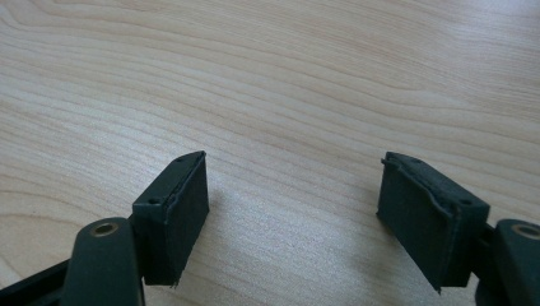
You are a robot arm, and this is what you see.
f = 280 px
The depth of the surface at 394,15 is 6.5 in.
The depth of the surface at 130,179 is 4.4 in.
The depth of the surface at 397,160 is 3.3 in.
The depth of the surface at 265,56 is 5.8 in.
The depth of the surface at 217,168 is 4.5 in.
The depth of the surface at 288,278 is 3.7 in.
